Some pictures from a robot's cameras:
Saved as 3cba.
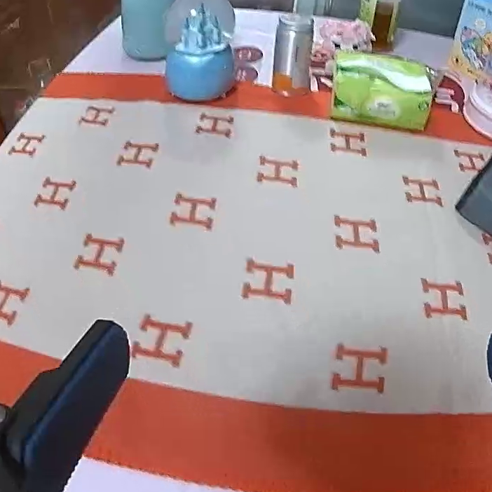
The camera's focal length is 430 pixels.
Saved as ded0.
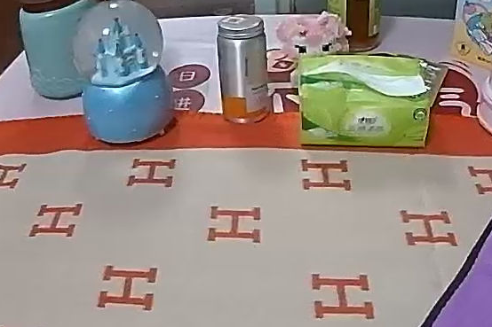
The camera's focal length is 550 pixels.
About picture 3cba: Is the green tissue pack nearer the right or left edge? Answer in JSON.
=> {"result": "right"}
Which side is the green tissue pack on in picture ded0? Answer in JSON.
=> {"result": "right"}
